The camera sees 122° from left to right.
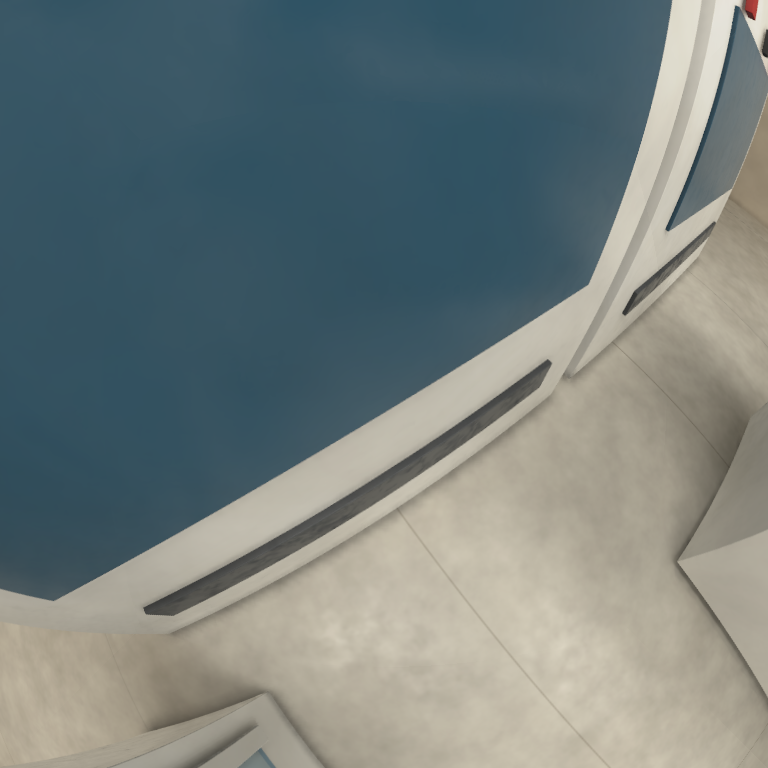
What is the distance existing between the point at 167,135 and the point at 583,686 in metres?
1.161

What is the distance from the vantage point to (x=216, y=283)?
18.8cm

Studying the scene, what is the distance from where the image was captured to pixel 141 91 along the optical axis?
0.091m

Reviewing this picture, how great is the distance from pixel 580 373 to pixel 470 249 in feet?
3.280

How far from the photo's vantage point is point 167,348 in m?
0.196

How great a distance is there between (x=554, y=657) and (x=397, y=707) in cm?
40.2

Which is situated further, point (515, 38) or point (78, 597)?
point (78, 597)

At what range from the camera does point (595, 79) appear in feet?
0.684

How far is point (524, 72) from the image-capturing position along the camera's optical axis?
0.588 feet

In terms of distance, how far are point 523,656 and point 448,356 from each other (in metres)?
0.781

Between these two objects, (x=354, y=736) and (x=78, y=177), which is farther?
(x=354, y=736)

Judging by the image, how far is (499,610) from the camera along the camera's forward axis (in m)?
0.732

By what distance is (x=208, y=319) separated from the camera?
20.2 centimetres

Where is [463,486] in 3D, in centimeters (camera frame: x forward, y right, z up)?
(92.3, 21.3, -27.5)

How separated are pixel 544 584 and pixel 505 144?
3.048ft

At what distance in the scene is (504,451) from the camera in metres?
0.971

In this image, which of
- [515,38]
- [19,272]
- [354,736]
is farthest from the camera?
[354,736]

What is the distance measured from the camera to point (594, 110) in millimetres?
240

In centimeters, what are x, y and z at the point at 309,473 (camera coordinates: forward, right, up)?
(46.1, -9.9, -11.9)

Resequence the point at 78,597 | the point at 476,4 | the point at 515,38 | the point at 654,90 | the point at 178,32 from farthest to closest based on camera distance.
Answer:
the point at 78,597 → the point at 654,90 → the point at 515,38 → the point at 476,4 → the point at 178,32

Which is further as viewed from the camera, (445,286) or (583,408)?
(583,408)

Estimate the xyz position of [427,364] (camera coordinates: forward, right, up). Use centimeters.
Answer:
(40.8, 5.0, 2.2)

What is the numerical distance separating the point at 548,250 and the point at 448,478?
2.277ft
